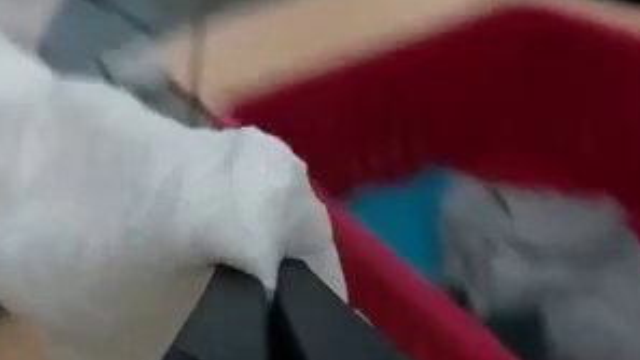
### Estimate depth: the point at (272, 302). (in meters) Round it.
It's 0.09 meters away.

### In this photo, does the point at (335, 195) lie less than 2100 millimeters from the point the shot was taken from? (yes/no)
yes

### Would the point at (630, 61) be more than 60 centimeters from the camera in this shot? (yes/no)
yes

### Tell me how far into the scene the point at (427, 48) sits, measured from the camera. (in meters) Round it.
0.83 meters.

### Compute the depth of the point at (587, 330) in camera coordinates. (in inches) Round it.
27 inches.

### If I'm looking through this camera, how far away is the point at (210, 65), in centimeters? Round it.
About 133 centimeters.

